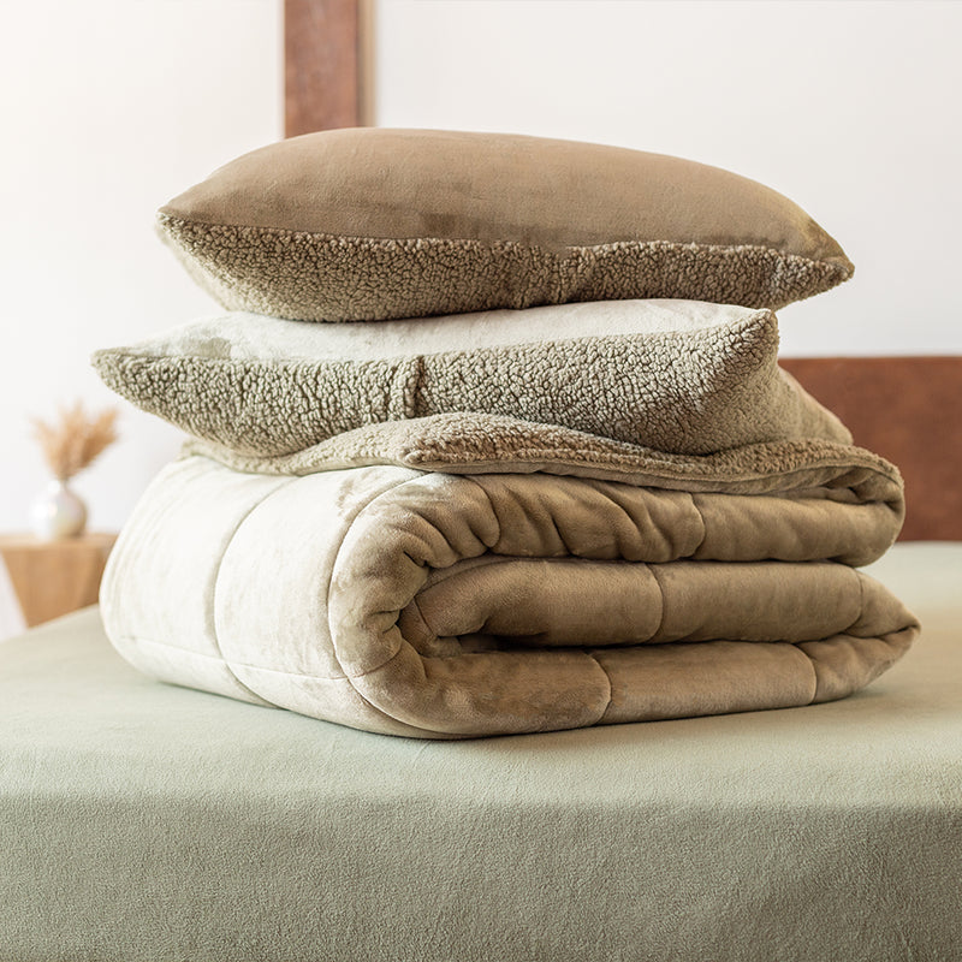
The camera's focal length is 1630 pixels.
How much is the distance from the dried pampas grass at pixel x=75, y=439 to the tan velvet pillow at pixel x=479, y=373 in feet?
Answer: 7.5
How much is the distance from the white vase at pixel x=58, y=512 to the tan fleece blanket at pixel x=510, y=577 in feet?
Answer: 7.9
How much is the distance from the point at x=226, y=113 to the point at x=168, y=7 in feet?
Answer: 0.9
